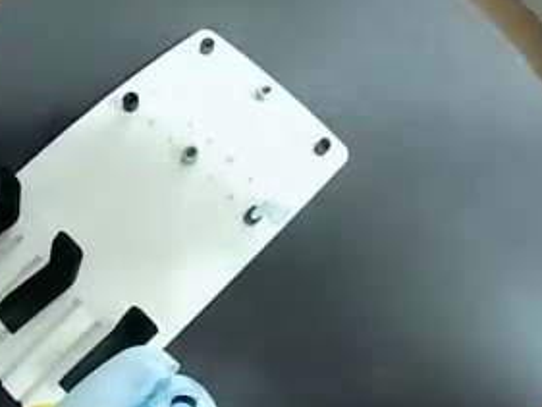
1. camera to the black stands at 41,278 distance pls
Roughly 21.1 centimetres
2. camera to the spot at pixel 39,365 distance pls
Roughly 21.1 centimetres
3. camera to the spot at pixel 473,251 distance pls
Roughly 33.9 centimetres
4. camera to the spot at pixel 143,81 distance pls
Roughly 29.2 centimetres
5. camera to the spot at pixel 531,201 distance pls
Roughly 38.8 centimetres
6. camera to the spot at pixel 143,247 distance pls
Roughly 25.4 centimetres
